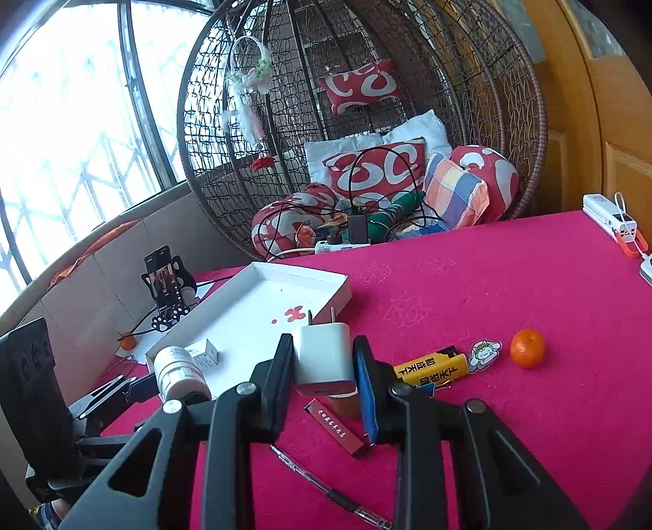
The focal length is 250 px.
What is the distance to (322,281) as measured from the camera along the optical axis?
0.407m

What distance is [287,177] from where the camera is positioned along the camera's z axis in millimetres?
910

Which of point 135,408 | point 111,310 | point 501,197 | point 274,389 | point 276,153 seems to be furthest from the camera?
point 276,153

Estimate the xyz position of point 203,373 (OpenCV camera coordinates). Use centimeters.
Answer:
(-18.3, 15.0, 33.1)

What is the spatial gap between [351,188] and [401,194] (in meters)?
0.176

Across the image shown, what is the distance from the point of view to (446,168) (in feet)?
1.768

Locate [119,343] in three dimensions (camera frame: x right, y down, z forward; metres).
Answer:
(-0.488, 0.164, 0.435)

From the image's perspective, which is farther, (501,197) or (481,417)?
(501,197)

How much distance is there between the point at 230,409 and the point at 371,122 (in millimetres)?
1124

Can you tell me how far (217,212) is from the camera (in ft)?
2.132

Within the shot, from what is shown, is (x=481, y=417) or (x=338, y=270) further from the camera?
(x=338, y=270)

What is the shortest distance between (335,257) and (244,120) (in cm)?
49.5

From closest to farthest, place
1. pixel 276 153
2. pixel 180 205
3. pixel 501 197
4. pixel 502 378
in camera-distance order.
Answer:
pixel 502 378, pixel 501 197, pixel 180 205, pixel 276 153

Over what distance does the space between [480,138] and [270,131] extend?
2.524 feet

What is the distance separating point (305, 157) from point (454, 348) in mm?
937

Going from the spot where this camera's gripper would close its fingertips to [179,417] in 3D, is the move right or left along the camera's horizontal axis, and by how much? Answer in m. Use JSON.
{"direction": "left", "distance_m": 0.047}

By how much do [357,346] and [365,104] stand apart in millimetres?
1018

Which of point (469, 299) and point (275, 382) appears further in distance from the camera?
point (469, 299)

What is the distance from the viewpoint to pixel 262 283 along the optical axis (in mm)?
510

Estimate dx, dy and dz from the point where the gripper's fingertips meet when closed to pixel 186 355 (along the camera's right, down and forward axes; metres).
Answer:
(-0.099, 0.021, 0.024)

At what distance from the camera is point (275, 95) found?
806 mm

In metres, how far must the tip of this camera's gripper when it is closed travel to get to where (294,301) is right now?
0.296

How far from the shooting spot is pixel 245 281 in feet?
1.668

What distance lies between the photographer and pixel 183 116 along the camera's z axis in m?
0.532

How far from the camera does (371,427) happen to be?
68 mm

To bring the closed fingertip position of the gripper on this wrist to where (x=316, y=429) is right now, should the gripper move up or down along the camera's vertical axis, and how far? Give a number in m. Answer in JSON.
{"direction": "down", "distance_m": 0.120}

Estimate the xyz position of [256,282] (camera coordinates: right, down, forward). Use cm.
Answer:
(-14.4, 1.6, 52.1)
